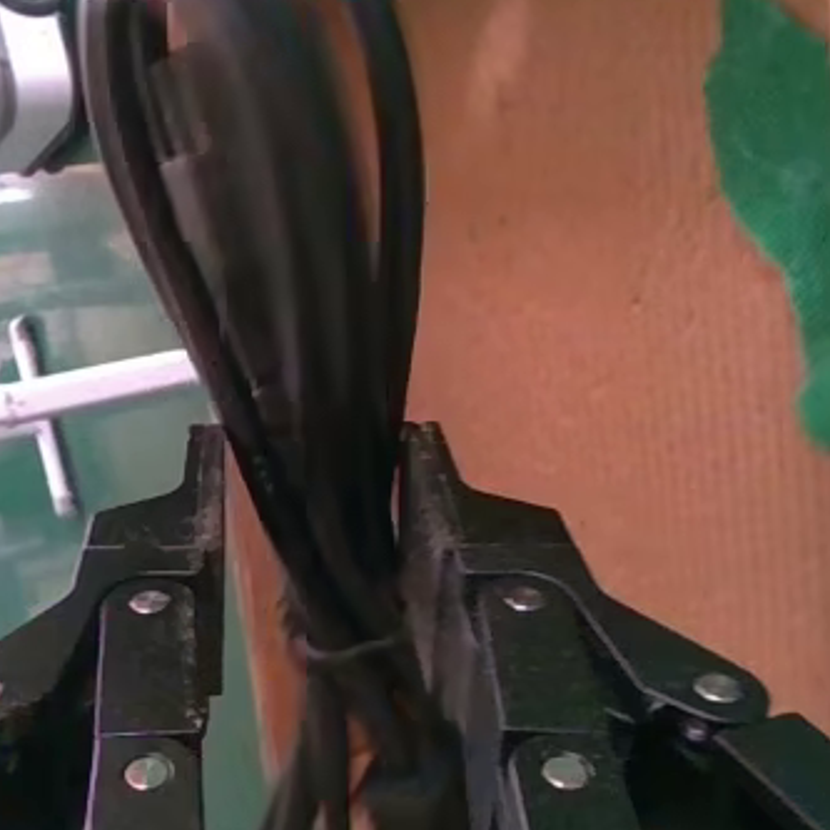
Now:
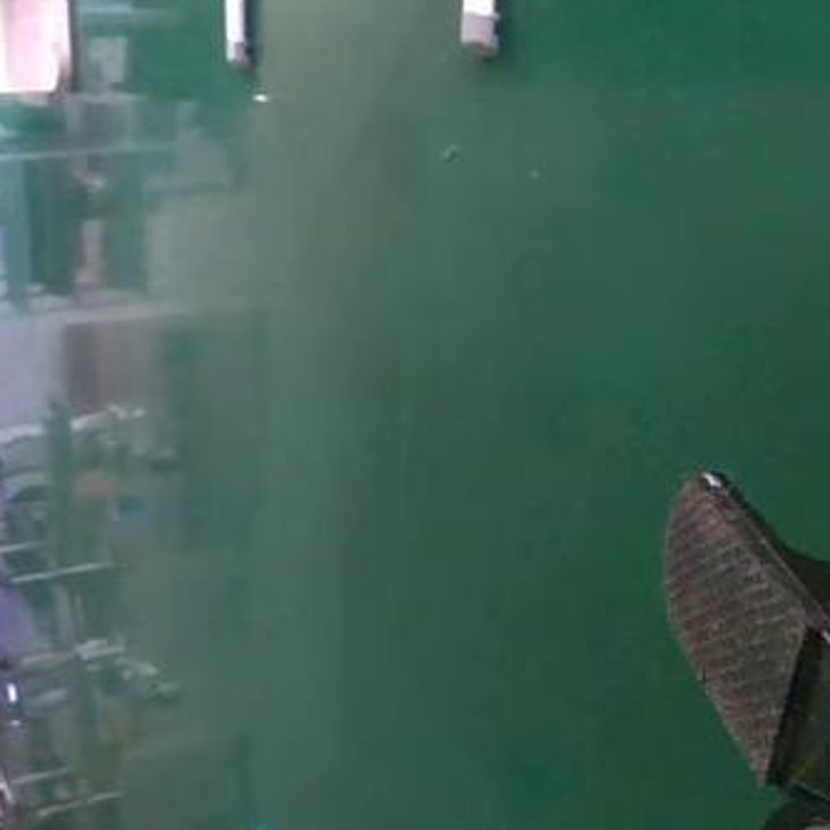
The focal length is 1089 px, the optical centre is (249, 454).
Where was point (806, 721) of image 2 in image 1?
on the gripper
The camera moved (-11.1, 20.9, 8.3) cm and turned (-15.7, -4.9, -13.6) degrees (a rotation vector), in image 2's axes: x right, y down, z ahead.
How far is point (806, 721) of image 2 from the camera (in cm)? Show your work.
Match in image 1: it moves with the camera, so can't triangulate
Depth by eye ~ 12.3 cm
